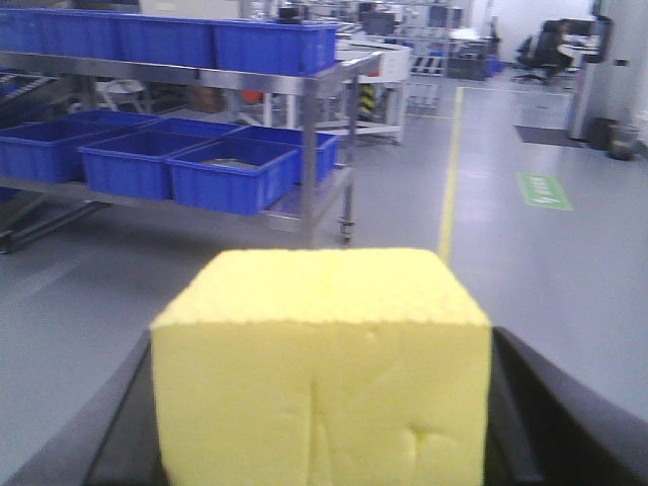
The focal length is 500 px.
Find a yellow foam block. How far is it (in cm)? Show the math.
Position in the image: (321, 365)
Edges: (153, 367), (490, 367)
Size in pixels = 490 − 153 = 337 px
Real size ≈ 5.3 cm
Depth = focal length × real size / size in pixels = 500 × 5.3 / 337 = 7.9 cm
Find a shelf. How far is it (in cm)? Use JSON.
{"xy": [309, 152], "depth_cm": 167.7}
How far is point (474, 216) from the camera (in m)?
2.83
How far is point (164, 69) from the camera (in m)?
1.67
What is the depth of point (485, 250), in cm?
242.9
